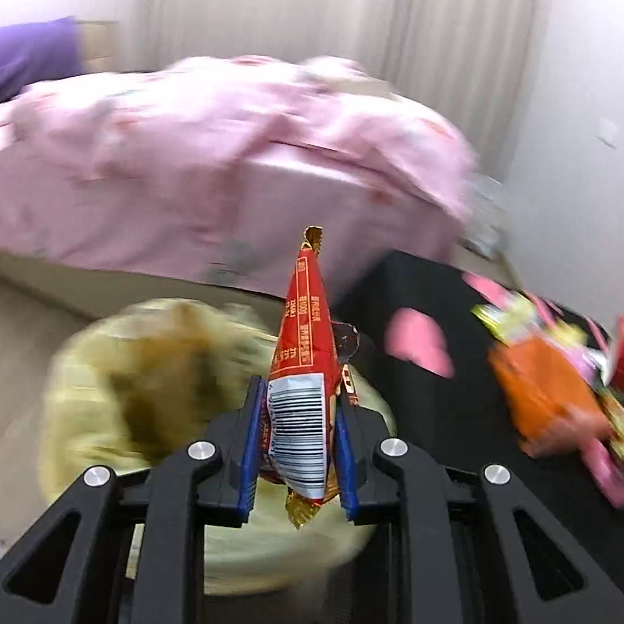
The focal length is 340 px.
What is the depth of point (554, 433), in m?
0.21
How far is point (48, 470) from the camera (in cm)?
18.0
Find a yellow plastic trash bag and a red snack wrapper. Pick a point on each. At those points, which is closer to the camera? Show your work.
Yellow plastic trash bag: pixel (137, 386), depth: about 25.4 cm
Red snack wrapper: pixel (307, 374), depth: about 10.2 cm
Comparison: 10.2 < 25.4
Closer to the camera: red snack wrapper
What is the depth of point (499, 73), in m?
1.51
